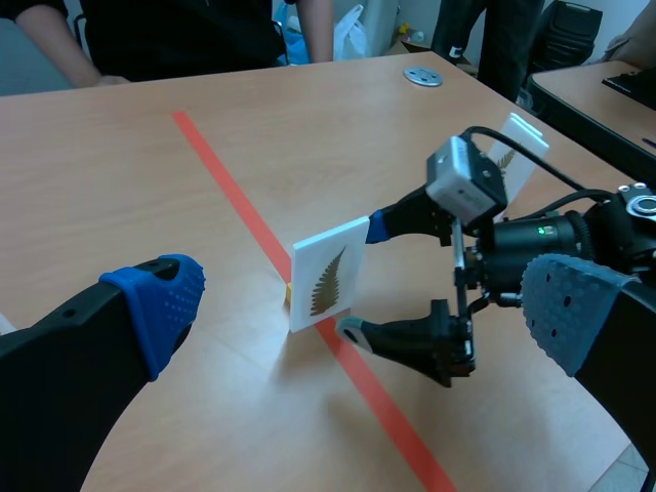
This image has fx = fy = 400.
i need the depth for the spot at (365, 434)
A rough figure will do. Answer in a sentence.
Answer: Measured from the camera, the spot at (365, 434) is 298 mm away.
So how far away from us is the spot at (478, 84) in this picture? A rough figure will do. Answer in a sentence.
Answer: The spot at (478, 84) has a depth from the camera of 780 mm.
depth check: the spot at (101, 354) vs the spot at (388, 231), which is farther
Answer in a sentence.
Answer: For the spot at (101, 354) versus the spot at (388, 231), the deeper object is the spot at (388, 231).
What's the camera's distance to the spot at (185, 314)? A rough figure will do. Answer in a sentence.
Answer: The spot at (185, 314) appears at a camera distance of 105 mm.
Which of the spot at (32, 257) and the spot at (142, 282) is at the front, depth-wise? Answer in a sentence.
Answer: Out of the spot at (32, 257) and the spot at (142, 282), closest to the camera is the spot at (142, 282).
